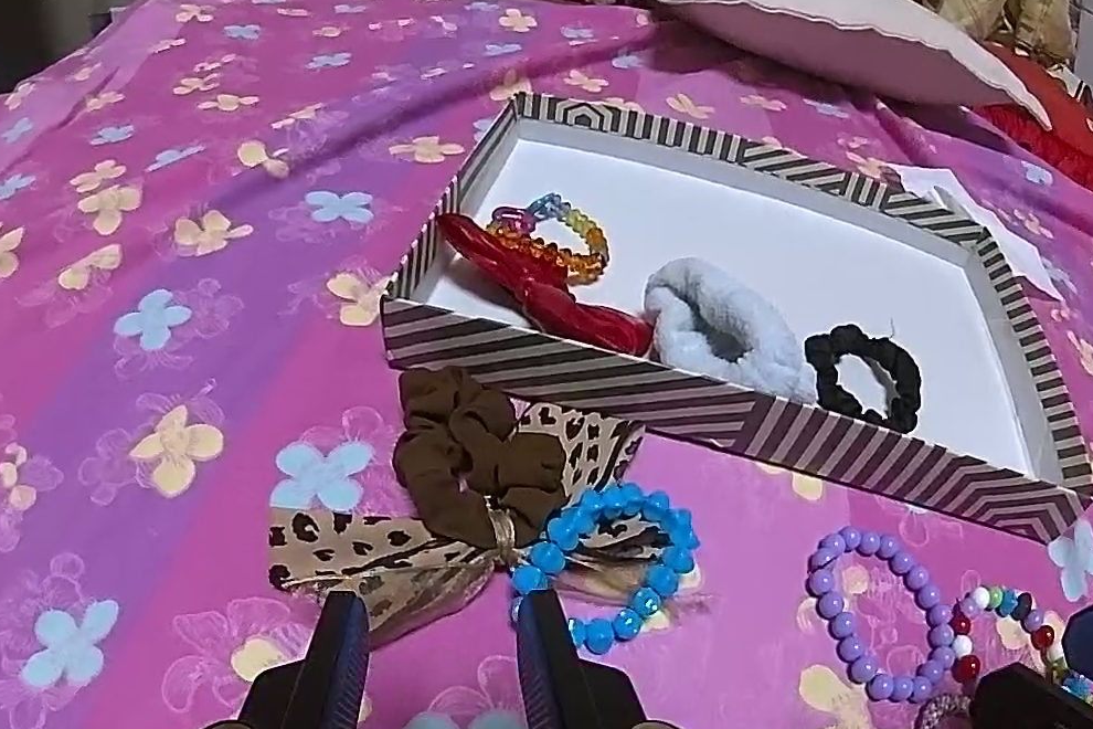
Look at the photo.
Before I do anything, I need to know how wide the brown scrunchie is. Answer in cm.
I'd estimate 5.8 centimeters.

What is the distance between the camera and the leopard-print bow at pixel (411, 574)? Answer in cm.
20.5 centimeters or so.

How far back from the lens is the striped tray? Answer in cm.
The depth is 25.7 centimeters.

